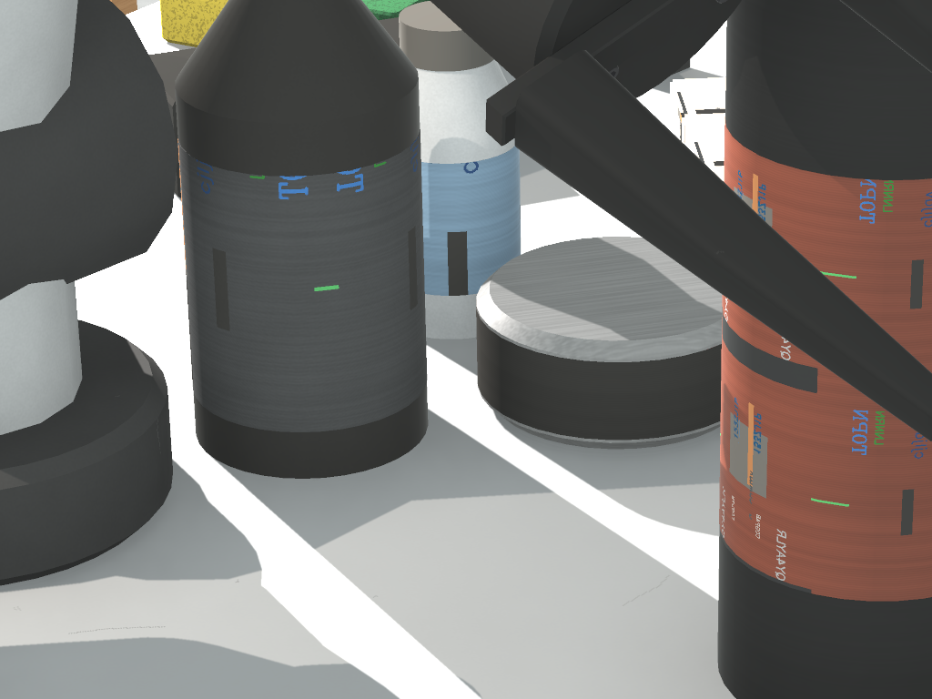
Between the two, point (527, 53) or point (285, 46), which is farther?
point (285, 46)

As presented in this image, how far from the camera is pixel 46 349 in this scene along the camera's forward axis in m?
0.903

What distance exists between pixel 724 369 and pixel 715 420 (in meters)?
0.158

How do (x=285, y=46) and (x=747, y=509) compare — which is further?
(x=285, y=46)

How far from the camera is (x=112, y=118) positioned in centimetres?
88.6

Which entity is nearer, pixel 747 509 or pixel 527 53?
pixel 527 53

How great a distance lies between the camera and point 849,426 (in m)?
0.779

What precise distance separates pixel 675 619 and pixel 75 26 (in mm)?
227

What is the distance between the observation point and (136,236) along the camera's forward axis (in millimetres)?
911

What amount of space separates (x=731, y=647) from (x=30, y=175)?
0.727 feet

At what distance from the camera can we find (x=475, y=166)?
1.012 metres

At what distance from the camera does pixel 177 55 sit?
117.3cm

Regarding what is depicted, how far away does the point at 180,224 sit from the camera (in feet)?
3.690

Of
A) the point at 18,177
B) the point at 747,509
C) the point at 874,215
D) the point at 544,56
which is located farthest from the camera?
the point at 18,177

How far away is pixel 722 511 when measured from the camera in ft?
2.707

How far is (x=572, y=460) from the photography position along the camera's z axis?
0.957 m

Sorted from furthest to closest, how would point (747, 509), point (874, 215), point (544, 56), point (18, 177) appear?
point (18, 177) → point (747, 509) → point (874, 215) → point (544, 56)

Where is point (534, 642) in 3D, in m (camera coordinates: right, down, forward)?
(0.018, 0.077, 0.862)

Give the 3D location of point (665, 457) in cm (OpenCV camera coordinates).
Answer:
(5.8, 3.1, 95.8)

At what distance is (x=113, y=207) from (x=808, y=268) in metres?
0.295

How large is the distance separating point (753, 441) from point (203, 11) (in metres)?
0.531

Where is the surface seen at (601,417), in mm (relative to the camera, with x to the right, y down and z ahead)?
(39, 20, 955)
